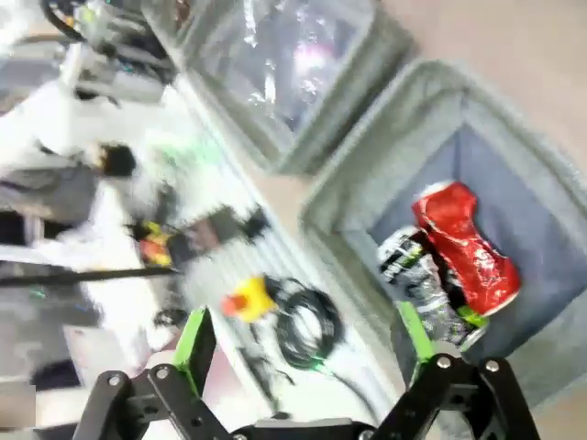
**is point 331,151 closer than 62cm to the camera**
Yes.

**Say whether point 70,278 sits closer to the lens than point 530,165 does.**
No.

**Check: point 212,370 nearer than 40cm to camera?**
No.

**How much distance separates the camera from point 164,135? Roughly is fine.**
About 84cm.

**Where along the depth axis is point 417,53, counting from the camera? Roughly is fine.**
About 32cm.

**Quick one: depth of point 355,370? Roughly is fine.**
About 54cm.

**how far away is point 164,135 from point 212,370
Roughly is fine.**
About 62cm.

